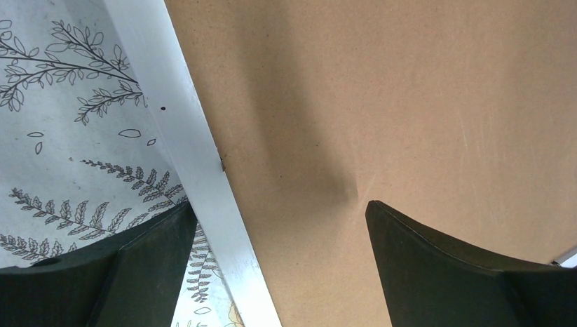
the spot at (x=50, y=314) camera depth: 0.057 m
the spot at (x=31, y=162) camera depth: 0.120 m
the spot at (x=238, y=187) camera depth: 0.142 m
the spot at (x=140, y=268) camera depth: 0.091 m
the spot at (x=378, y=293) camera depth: 0.204 m
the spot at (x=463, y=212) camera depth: 0.200 m
